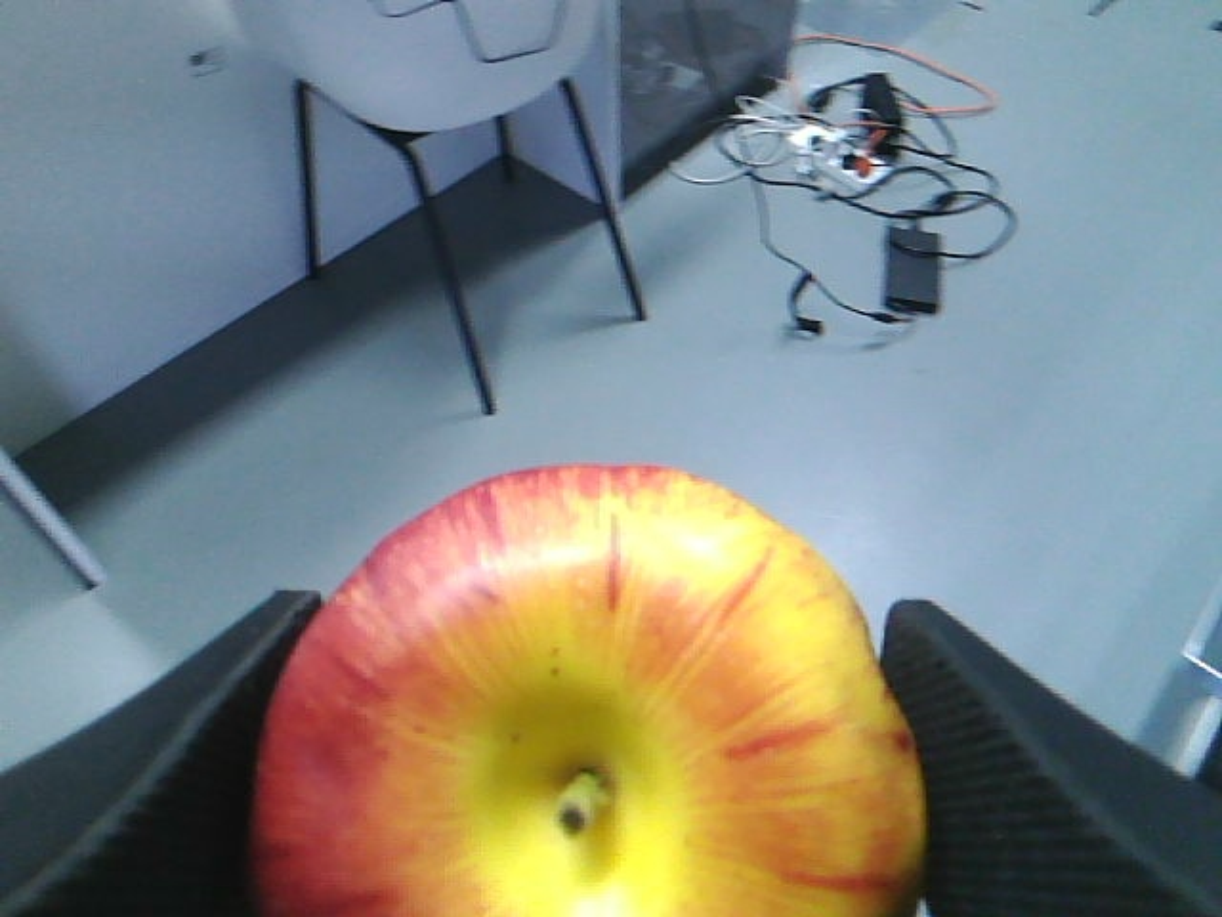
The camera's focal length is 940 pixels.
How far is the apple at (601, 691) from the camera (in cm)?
10.0
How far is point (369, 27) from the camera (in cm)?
116.4
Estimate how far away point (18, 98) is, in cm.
127.7
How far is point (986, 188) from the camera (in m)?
2.02
